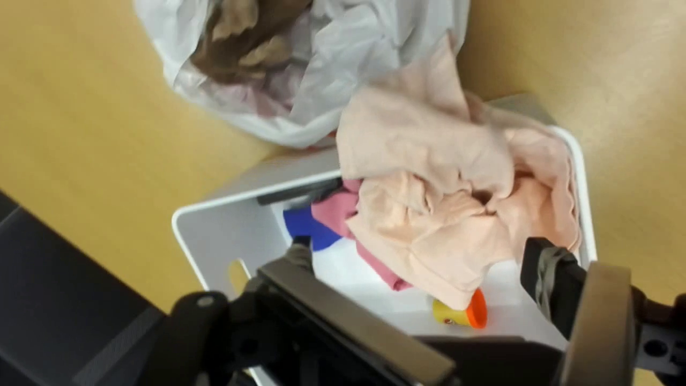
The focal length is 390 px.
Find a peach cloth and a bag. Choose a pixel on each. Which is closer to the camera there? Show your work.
Peach cloth: pixel (441, 151), depth ~ 28.0 cm
Bag: pixel (358, 38), depth ~ 37.1 cm
Depths: 28.0 < 37.1
Closer: peach cloth
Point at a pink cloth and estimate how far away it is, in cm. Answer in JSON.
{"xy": [332, 210], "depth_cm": 43.9}
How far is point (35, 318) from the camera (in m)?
0.747
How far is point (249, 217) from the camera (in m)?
0.525
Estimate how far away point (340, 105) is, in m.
0.395
